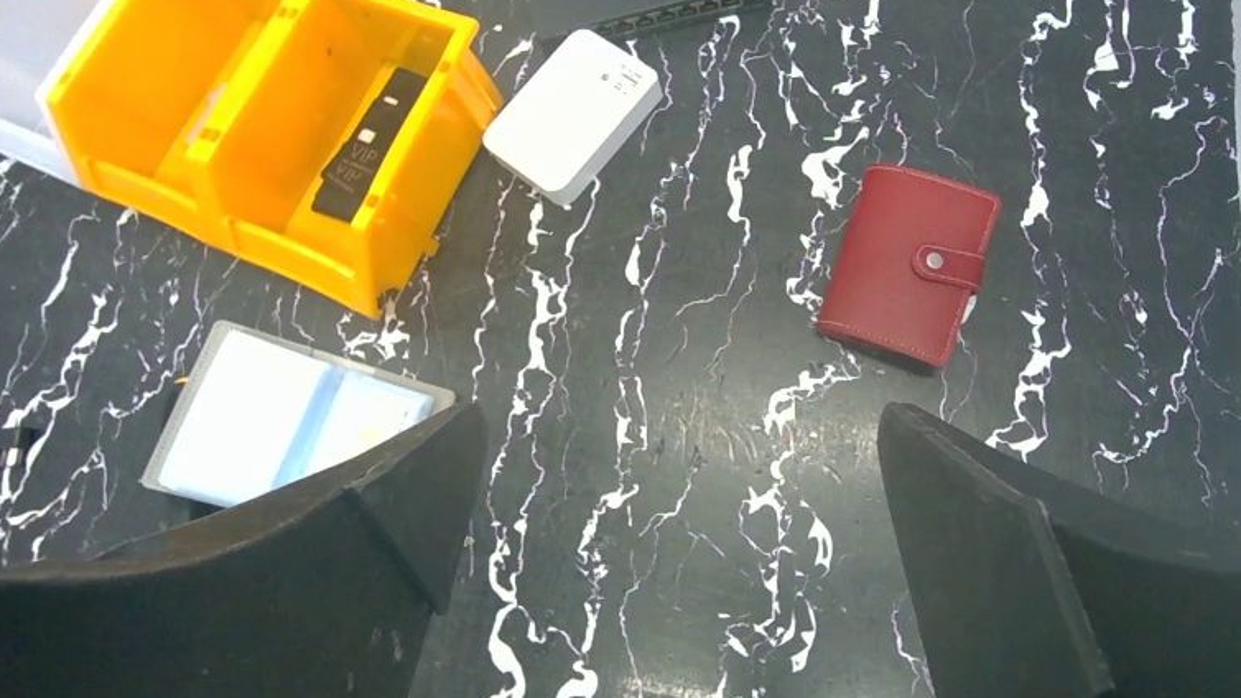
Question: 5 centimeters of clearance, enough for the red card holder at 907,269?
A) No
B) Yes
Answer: A

